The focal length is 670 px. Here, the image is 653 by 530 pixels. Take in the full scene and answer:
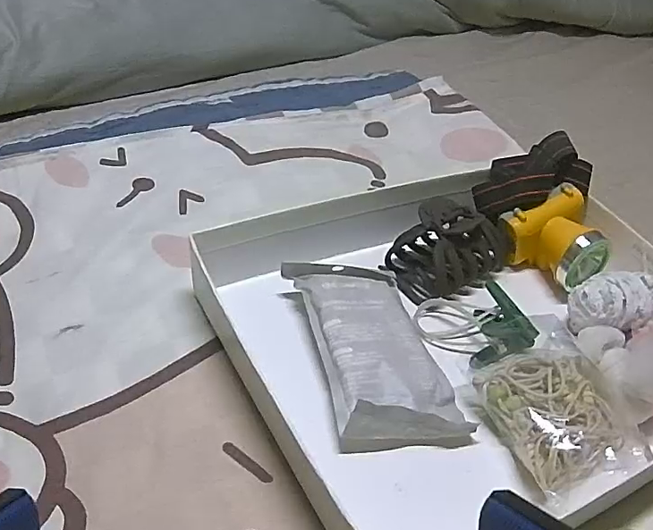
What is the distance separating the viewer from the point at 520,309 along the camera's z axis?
46.6cm

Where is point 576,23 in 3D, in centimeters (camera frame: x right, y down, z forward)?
(40.9, -39.7, 98.4)

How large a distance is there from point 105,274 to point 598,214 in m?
0.38

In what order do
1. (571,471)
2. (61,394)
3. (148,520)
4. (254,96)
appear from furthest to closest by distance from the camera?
(254,96), (61,394), (571,471), (148,520)

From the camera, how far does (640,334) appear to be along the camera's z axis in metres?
0.42

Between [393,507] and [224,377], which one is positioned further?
[224,377]

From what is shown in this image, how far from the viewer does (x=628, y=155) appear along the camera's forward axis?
2.273 ft

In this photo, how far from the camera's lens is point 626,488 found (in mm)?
312

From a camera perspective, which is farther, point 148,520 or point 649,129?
point 649,129

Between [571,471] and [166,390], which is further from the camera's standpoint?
[166,390]

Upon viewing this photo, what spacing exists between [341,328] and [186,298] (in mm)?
115

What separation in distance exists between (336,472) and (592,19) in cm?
92.3

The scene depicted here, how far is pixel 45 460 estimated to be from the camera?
0.33 metres

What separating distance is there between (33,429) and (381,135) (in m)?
0.43

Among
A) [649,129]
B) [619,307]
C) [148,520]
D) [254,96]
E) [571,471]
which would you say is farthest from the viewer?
[649,129]

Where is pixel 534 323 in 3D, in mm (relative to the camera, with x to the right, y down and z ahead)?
(143, 37, 443)

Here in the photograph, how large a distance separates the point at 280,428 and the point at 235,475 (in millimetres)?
37

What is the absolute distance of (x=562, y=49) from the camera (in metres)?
0.93

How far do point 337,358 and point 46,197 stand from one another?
10.95 inches

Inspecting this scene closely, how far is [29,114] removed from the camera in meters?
0.68

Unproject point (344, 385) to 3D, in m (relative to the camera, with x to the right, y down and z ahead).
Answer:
(0.011, 0.067, 0.370)

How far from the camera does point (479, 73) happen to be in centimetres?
82.1

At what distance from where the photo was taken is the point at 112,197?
0.51 meters
